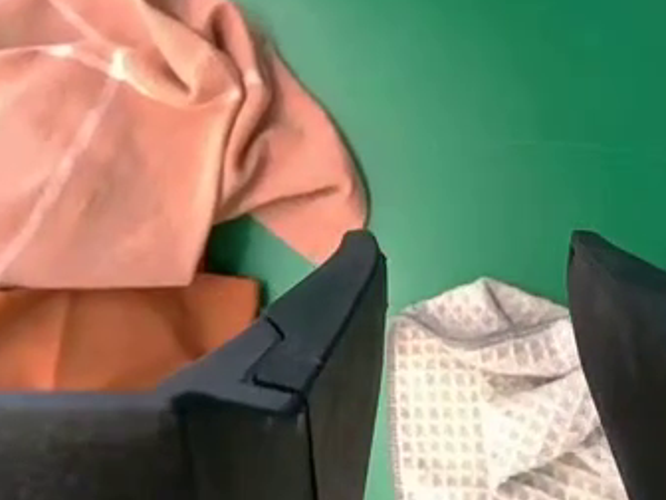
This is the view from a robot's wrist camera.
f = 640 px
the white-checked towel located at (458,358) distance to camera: 29cm.
